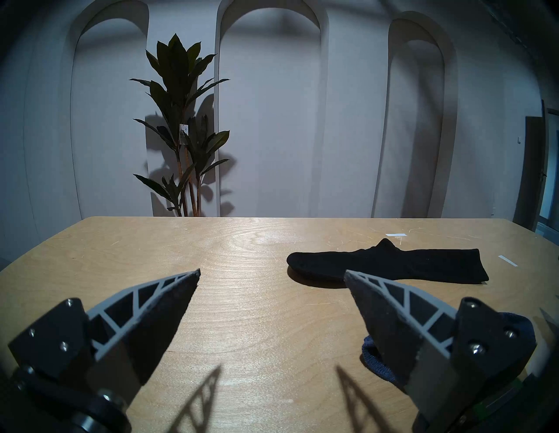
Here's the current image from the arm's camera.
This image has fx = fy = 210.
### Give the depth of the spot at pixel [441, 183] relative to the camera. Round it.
1.88 metres.

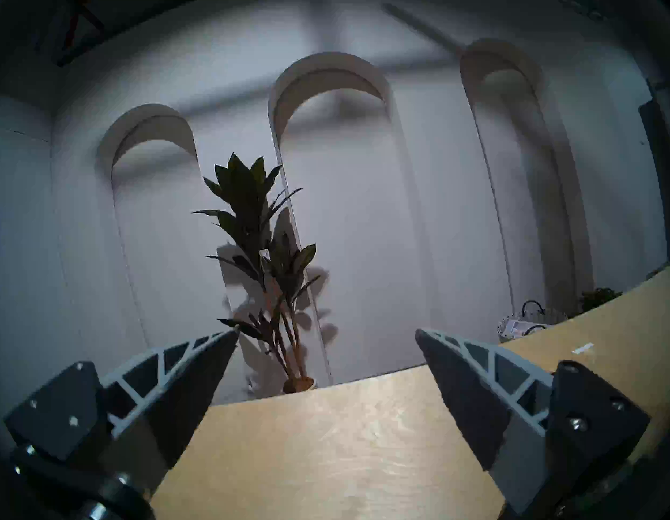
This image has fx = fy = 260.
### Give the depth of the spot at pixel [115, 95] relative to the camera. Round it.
1.45 metres.

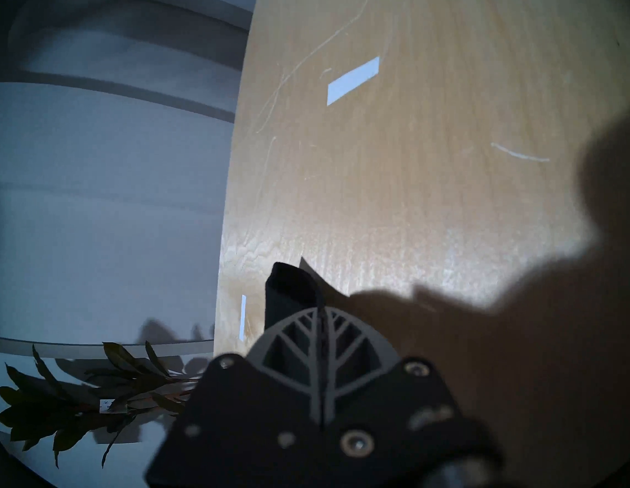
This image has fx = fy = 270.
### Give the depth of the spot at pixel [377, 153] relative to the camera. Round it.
0.12 metres.

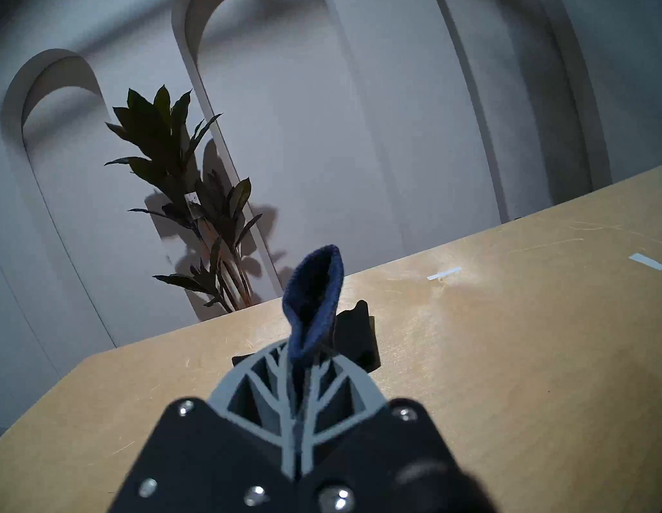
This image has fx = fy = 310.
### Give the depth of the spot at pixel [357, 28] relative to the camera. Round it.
1.42 metres.

